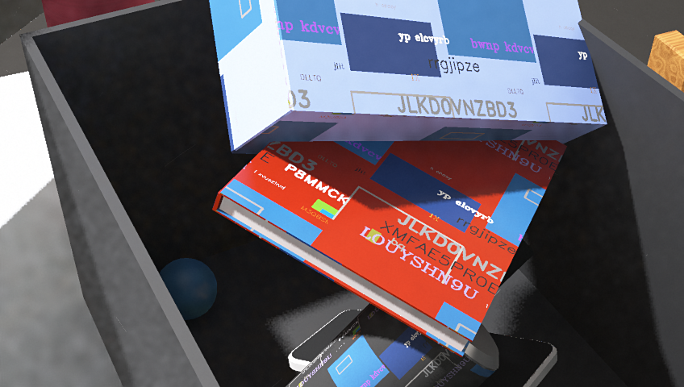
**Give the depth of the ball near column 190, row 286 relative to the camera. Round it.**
In this image, the depth of the ball near column 190, row 286 is roughly 66 cm.

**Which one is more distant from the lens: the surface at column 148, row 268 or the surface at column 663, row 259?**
Seen from the camera, of the surface at column 148, row 268 and the surface at column 663, row 259 the further one is the surface at column 663, row 259.

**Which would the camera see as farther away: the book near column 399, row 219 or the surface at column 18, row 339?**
Depth comparison of the book near column 399, row 219 and the surface at column 18, row 339: the farther is the surface at column 18, row 339.

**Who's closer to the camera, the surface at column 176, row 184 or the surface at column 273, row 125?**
Of the surface at column 176, row 184 and the surface at column 273, row 125, the lower depth value goes to the surface at column 273, row 125.

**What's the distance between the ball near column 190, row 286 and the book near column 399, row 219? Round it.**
The ball near column 190, row 286 and the book near column 399, row 219 are 23 cm apart.

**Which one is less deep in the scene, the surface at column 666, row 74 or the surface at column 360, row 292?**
Of the surface at column 666, row 74 and the surface at column 360, row 292, the one in front from the camera's view is the surface at column 360, row 292.

